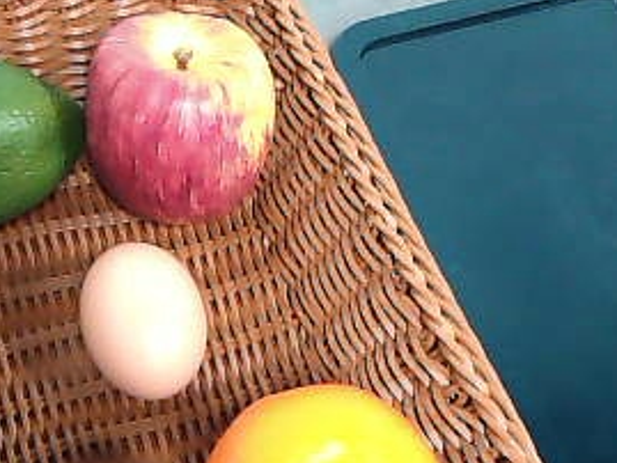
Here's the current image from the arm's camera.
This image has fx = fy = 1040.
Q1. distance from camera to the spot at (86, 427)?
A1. 36.5 cm

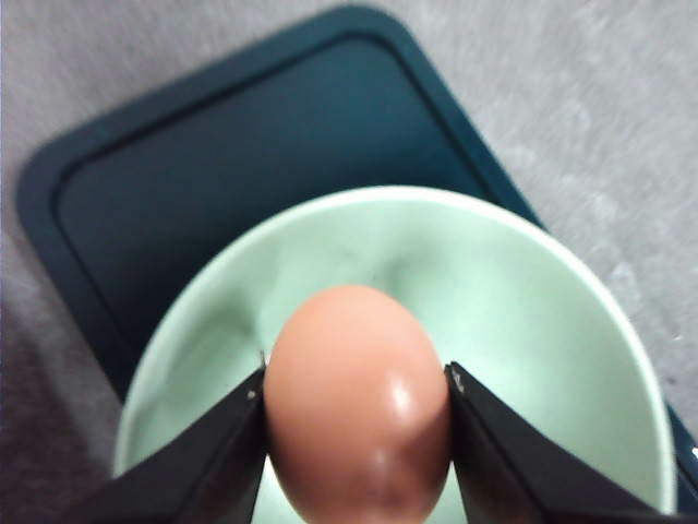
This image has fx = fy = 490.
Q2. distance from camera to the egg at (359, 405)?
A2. 9.7 cm

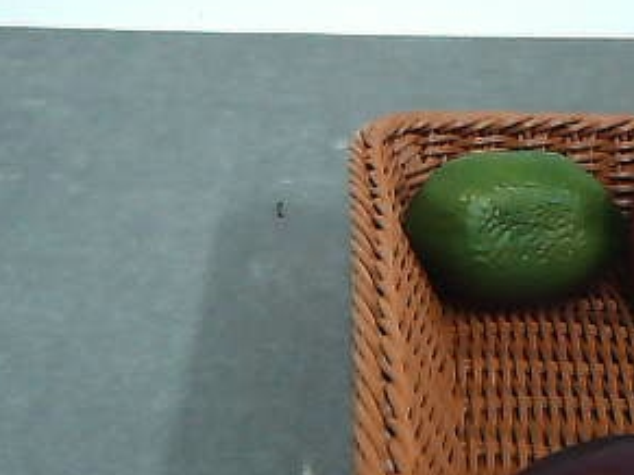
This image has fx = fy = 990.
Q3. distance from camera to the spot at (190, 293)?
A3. 41.1 cm

